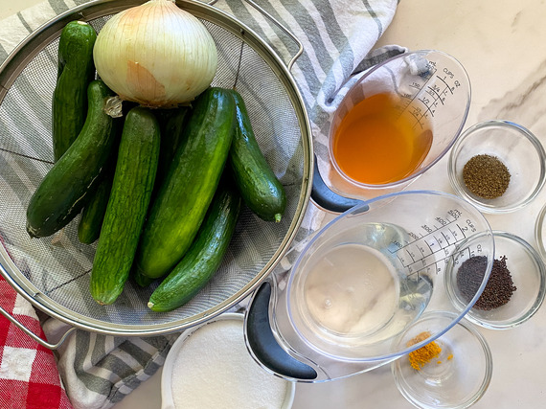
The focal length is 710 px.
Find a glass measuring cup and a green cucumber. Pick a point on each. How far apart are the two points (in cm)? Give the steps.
Glass measuring cup: at (365, 286), depth ≈ 46.6 cm
Green cucumber: at (126, 205), depth ≈ 44.3 cm
Offset across the image ≈ 16.0 cm
Depth offset = 46.6 - 44.3 = 2.3 cm
Distance = √(offset across the image² + depth offset²) = √(16.0² + 2.3²) = 16.2 cm
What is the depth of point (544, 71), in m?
0.54
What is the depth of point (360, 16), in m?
0.52
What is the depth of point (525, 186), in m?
0.53
